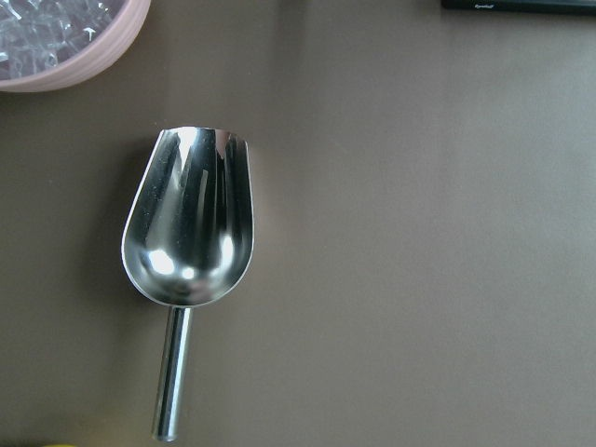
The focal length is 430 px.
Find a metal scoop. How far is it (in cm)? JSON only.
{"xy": [187, 239], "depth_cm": 34.4}
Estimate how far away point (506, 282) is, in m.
0.378
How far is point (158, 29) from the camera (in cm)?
36.8
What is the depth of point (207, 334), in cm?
36.7
